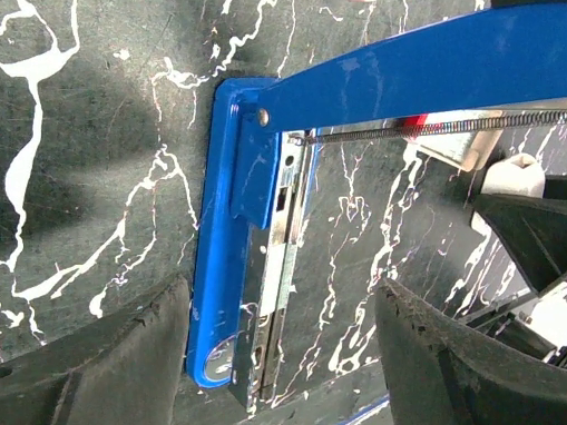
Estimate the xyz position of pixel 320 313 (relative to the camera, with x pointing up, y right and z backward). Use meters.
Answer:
(-0.061, 0.022, -0.287)

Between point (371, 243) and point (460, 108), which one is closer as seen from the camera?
point (460, 108)

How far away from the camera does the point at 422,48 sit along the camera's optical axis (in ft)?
0.359

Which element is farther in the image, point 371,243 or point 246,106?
point 371,243

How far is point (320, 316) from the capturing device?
0.289 m

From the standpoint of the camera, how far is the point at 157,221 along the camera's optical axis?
181mm

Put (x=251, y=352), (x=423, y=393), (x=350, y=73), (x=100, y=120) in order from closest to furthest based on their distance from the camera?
1. (x=423, y=393)
2. (x=350, y=73)
3. (x=100, y=120)
4. (x=251, y=352)

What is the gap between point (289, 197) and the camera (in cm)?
17.4

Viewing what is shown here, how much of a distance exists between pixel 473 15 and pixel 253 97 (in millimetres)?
83

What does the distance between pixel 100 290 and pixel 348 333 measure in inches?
7.41

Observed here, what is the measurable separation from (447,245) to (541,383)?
30.3 centimetres

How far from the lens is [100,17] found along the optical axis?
0.137 meters

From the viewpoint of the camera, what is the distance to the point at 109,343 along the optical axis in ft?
0.291

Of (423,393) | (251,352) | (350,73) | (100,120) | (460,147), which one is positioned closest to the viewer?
(423,393)

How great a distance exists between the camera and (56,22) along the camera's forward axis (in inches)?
5.13

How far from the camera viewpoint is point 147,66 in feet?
0.497

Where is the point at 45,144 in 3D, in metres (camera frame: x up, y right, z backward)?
(0.020, -0.070, -0.143)

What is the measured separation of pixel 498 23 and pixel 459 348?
6.4 centimetres

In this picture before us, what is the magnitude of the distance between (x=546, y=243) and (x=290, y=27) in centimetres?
21.8

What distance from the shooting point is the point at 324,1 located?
183 millimetres

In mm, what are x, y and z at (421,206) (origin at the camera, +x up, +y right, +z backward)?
(4, 88, -304)

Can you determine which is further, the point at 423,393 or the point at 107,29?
the point at 107,29

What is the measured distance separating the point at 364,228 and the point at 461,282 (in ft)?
0.600
